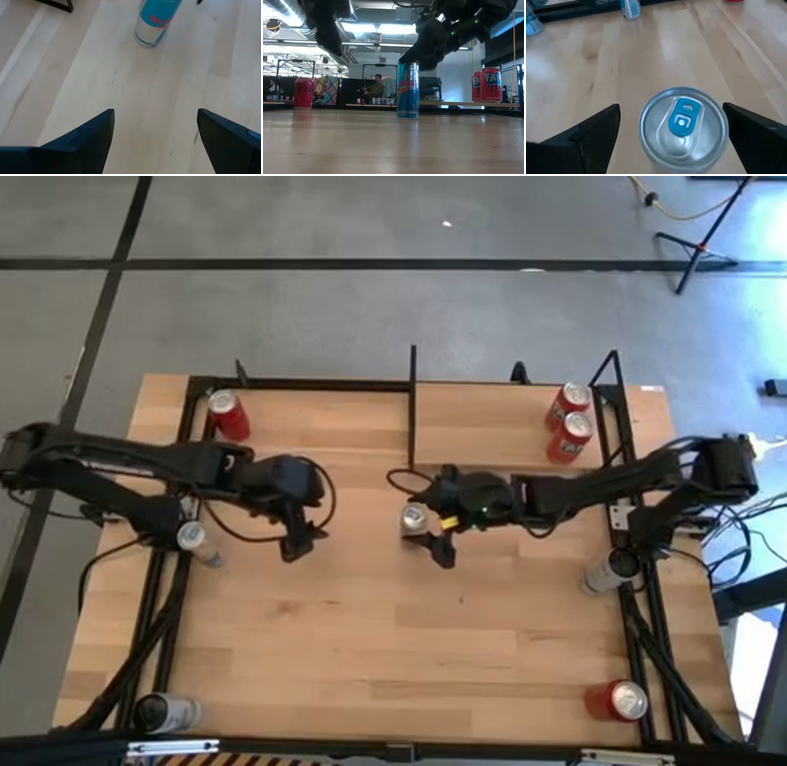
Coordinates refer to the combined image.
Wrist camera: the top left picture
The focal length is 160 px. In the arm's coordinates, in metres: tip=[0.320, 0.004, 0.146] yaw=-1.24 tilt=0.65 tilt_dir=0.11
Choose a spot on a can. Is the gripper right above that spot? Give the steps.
Can: pixel (155, 22)
Spot straight below the gripper: (130, 125)
Error right in the picture ≈ 0.023 m
Error up in the picture ≈ 0.131 m
Picture right, in the arm's axes = (cos(yaw), sin(yaw)) = (cos(-1.24), sin(-1.24)) = (0.325, -0.946)
Picture up, in the arm's axes = (-sin(yaw), cos(yaw)) = (0.946, 0.325)
Move = error right × picture right + error up × picture up = 0.023 × (0.325, -0.946) + 0.131 × (0.946, 0.325) = (0.131, 0.021) m
Target = tip + move = (0.320, 0.004) + (0.131, 0.021) = (0.451, 0.025) m
Length of the move = √(0.131² + 0.021²) = 0.133 m
Lined up (within 0.02 m)? 0.133 ≥ 0.02, so no
